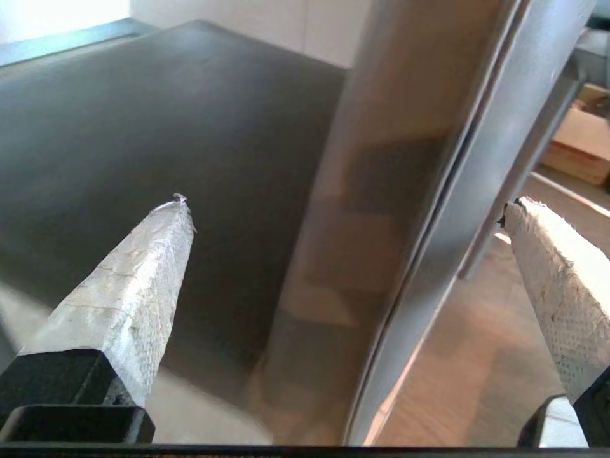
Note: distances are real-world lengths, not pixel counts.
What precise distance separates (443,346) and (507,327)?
18.2cm

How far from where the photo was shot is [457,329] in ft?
3.039

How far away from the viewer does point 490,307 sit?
0.987 meters

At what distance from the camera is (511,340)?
3.006ft

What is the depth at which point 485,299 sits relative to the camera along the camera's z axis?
1.004 metres

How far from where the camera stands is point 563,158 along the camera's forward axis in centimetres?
136.1

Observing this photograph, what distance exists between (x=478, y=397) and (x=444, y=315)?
0.204 m

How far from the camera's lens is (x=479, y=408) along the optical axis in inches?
31.00

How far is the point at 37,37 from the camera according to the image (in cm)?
159.9

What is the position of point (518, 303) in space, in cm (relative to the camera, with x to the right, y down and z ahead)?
(53.0, 18.5, 100.8)

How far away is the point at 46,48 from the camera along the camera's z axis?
1.642m

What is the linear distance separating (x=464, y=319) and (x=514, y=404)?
0.209m

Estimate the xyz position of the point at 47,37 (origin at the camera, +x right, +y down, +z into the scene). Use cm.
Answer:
(-100.1, -74.5, 162.5)
